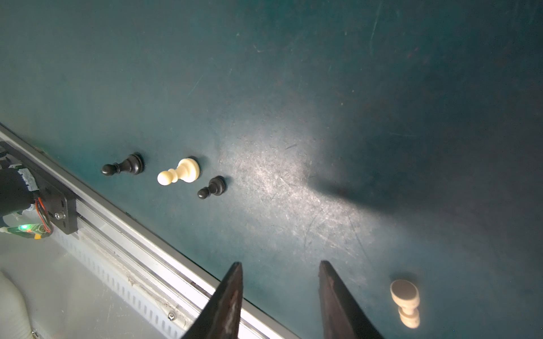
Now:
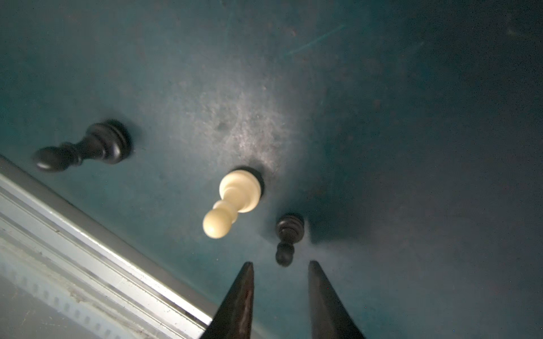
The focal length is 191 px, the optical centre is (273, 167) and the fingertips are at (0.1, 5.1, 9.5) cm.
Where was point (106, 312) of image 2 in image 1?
[146, 291]
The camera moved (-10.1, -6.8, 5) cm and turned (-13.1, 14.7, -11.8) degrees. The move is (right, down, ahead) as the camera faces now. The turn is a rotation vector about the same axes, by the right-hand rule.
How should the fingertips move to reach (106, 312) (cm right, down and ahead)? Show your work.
Match in image 1: (146, 291)
Lens distortion: small
Without the rotation = (146, 291) rotated by (13.1, -14.7, 11.8) degrees = (57, 222)
Parallax in y = 222 − 312 = -90 px
Pixels from centre = 222 − 167 = 55 px
Depth = (focal length × move down − pixels from centre × move ahead) ÷ parallax = (191 × (-6.8) − 55 × 5) ÷ (-90) = (-1298.8 − 275) ÷ (-90) = -1573.8 ÷ (-90) = 17.5 cm
Right of the camera ≈ -15.4 cm
Down from the camera ≈ 12.5 cm
From the fingertips = (right, down, depth) − fingertips = (-15.4, 12.5, 17.5) − (0.1, 5.1, 9.5) = (-15.5, 7.4, 8.0) cm
Between the fingers? no
